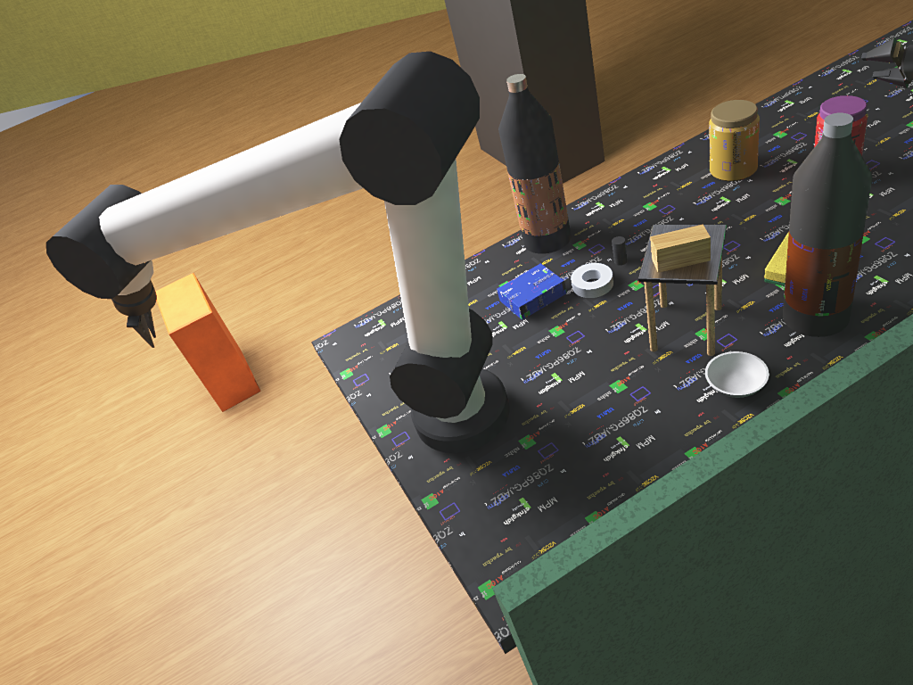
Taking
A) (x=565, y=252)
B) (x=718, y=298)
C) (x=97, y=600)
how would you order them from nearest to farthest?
(x=718, y=298)
(x=565, y=252)
(x=97, y=600)

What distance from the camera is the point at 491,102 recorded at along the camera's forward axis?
2605 mm

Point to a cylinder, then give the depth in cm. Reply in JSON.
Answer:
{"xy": [619, 251], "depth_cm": 122.8}

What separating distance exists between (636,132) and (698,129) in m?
0.222

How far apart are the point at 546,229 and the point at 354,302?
1.210m

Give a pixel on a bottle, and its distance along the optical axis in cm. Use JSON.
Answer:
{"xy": [826, 232], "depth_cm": 91.5}

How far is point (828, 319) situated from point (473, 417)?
50.6cm

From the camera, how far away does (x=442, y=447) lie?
1.032 meters

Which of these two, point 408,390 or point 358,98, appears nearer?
point 408,390

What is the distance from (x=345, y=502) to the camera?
5.930 feet

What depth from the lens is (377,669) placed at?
1.481 meters

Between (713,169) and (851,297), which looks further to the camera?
(713,169)

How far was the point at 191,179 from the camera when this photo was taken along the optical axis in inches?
34.37

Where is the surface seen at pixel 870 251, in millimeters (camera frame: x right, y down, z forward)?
(636, -140, 1130)

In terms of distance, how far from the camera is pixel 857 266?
38.06 inches

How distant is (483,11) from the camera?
232.0 cm

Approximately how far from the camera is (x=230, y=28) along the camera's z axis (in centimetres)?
435.4

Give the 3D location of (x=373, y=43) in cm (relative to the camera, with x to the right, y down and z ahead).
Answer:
(-46.4, -166.4, 408.8)

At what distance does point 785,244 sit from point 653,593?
0.786 meters
